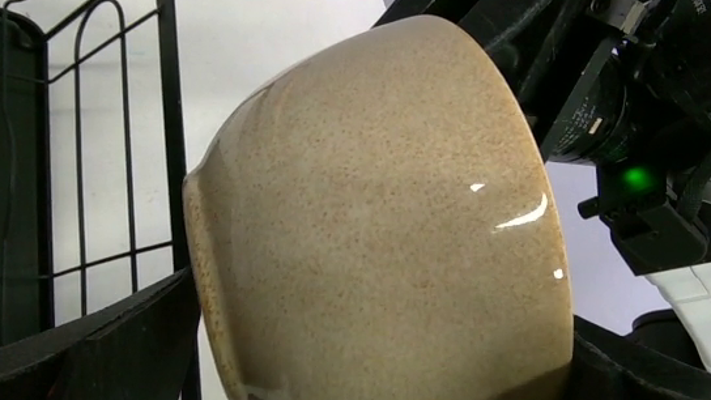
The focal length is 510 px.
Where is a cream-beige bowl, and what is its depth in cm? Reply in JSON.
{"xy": [378, 254], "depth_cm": 9.0}
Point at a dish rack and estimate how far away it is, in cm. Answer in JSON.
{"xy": [30, 149], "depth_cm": 35.3}
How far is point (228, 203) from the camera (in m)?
0.10
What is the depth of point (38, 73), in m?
0.37
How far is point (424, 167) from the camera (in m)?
0.09
